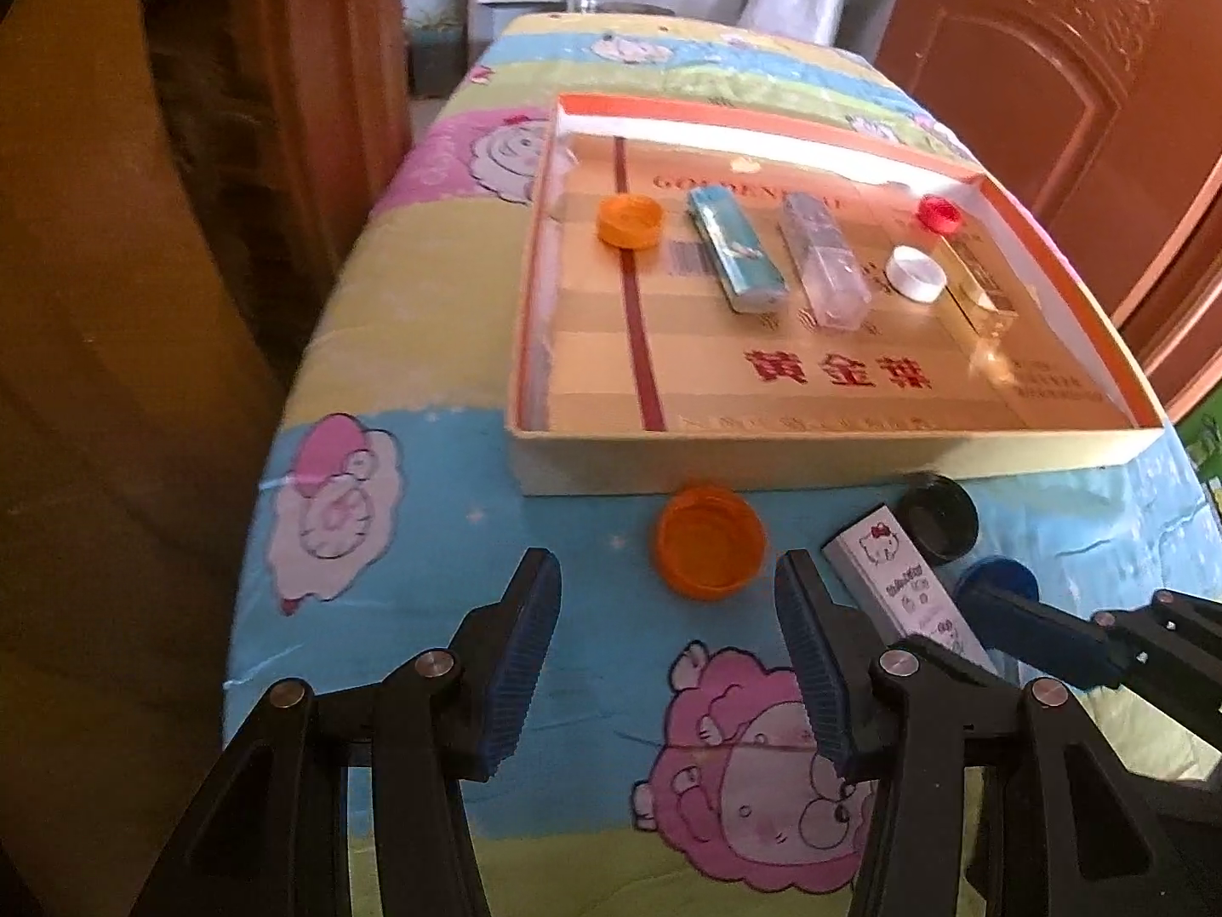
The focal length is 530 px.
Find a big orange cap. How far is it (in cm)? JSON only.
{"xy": [709, 541], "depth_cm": 14.2}
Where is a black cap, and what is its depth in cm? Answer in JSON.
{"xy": [939, 515], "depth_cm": 15.7}
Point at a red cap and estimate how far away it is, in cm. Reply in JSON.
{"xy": [939, 214], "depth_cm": 27.7}
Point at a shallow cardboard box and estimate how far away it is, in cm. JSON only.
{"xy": [852, 451], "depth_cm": 14.5}
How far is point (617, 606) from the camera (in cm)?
13.5
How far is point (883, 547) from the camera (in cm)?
14.7
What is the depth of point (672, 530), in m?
0.140
